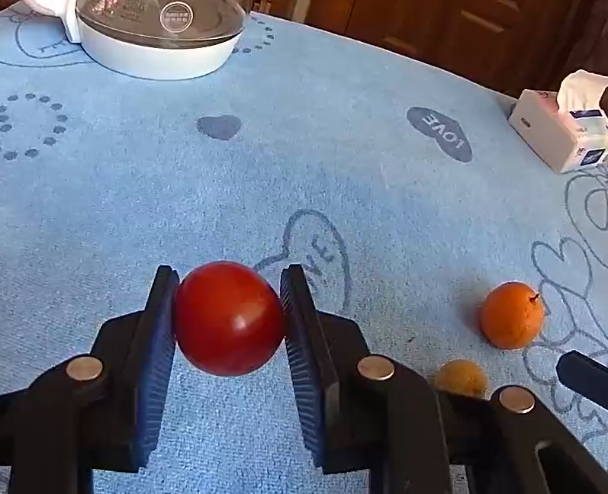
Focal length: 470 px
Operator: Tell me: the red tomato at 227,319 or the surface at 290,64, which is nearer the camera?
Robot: The red tomato at 227,319.
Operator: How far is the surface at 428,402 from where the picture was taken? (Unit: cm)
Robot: About 7.6 centimetres.
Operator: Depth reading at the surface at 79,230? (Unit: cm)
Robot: About 21.8 centimetres.
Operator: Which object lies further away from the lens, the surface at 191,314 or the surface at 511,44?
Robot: The surface at 511,44.
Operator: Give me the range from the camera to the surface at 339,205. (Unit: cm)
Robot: About 29.9 centimetres.
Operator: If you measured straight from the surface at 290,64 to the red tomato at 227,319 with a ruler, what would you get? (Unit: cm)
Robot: About 35.4 centimetres.
